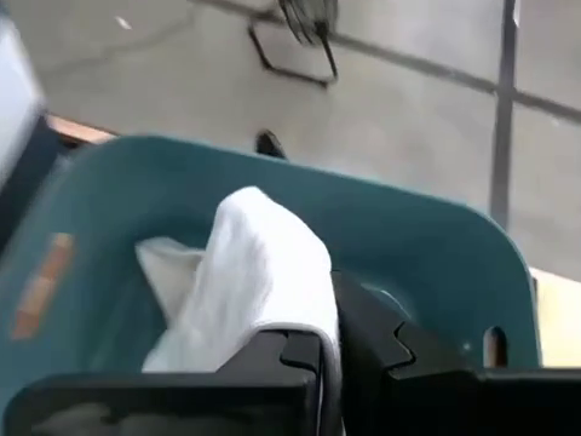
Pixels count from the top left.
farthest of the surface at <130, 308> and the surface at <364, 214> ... The surface at <130, 308>.
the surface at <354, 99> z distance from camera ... 1526 mm.
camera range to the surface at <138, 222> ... 293 mm.
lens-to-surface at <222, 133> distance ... 1374 mm.
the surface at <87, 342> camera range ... 274 mm.
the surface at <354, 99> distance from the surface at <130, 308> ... 1386 mm.
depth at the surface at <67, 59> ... 1425 mm.
